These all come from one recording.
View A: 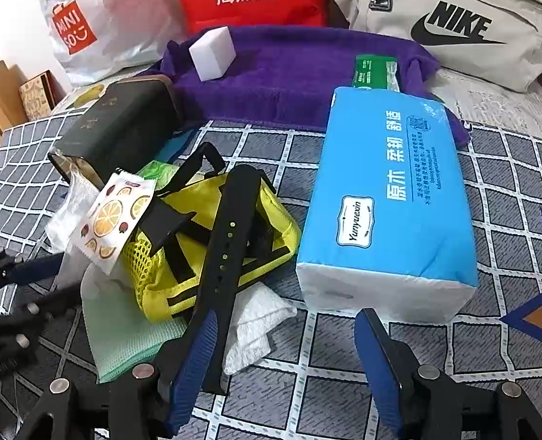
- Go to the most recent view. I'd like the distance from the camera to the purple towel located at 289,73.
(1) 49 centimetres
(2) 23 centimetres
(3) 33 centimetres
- 3
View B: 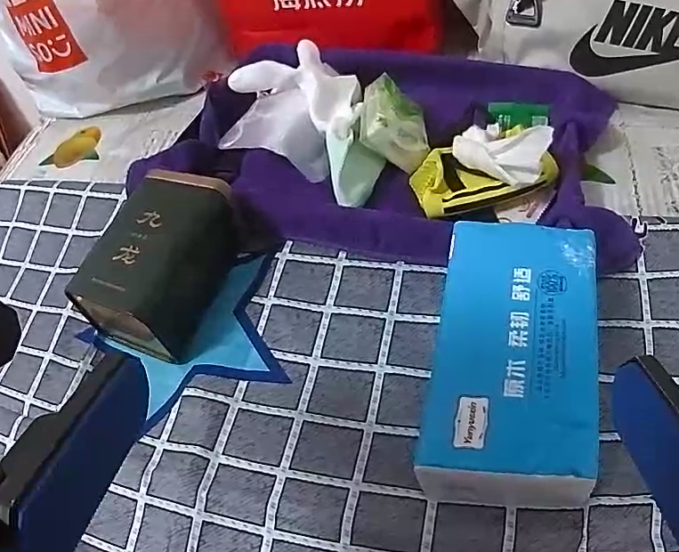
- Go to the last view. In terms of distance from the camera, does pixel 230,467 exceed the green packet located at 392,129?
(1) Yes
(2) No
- 2
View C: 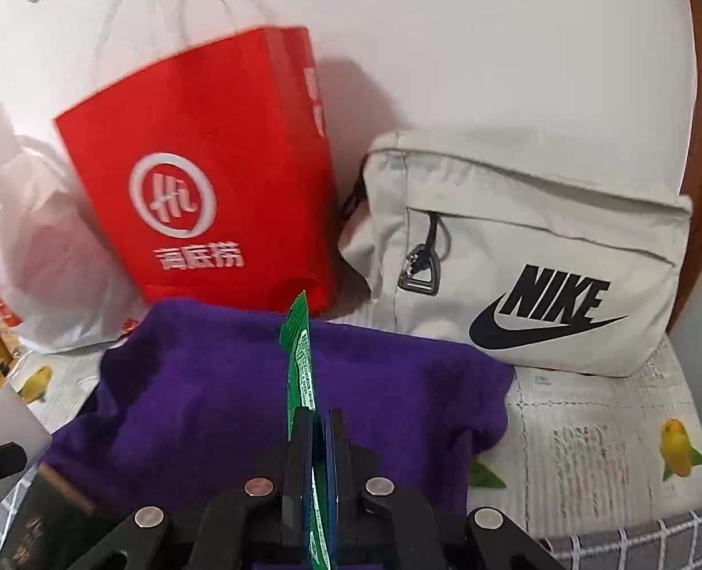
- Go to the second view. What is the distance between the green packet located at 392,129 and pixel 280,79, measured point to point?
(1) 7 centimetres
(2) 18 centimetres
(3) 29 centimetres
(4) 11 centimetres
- 4
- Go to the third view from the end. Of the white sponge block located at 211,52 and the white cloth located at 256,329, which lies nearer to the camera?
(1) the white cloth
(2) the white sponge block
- 1
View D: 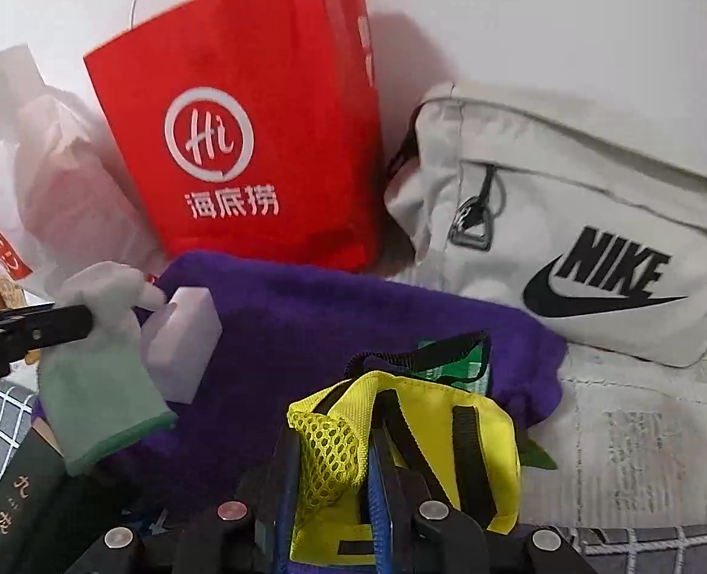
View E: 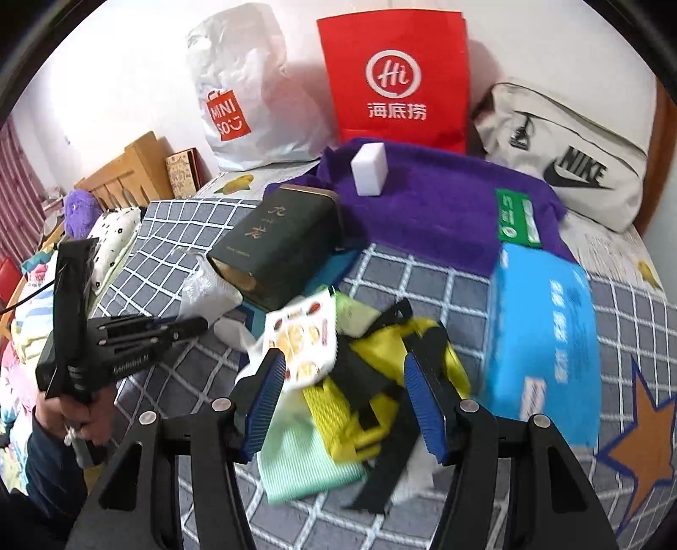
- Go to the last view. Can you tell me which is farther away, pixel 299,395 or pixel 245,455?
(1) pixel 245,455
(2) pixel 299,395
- 2
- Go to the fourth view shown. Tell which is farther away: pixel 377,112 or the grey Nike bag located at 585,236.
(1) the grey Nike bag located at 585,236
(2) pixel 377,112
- 2
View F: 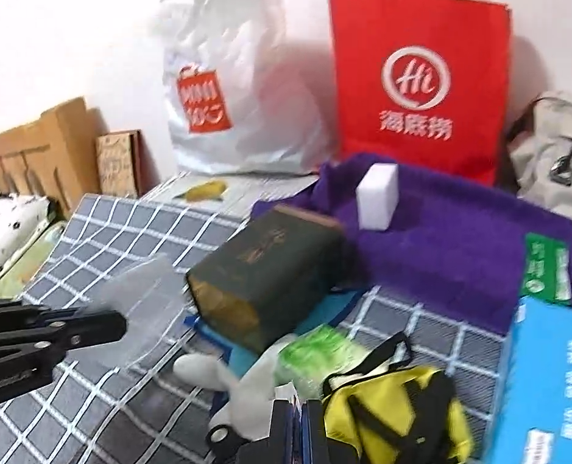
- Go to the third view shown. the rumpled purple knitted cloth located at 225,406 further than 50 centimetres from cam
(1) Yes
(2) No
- 2
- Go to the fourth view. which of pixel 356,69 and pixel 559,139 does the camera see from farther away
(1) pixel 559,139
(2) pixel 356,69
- 2
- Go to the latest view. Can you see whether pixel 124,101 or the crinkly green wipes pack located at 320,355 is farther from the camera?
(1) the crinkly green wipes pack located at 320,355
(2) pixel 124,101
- 2
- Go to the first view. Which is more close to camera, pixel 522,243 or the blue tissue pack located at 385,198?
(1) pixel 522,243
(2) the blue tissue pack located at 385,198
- 2
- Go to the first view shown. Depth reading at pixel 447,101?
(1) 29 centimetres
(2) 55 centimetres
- 1
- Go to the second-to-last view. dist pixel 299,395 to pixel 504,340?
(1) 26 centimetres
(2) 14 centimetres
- 2
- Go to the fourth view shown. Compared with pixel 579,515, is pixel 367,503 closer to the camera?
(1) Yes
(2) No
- 1
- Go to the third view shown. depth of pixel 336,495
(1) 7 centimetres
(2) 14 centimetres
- 1
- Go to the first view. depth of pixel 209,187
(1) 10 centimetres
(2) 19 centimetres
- 2
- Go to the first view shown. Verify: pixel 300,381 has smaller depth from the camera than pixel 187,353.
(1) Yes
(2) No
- 2
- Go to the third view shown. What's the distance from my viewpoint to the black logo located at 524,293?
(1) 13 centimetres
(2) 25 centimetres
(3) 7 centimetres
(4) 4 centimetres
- 2
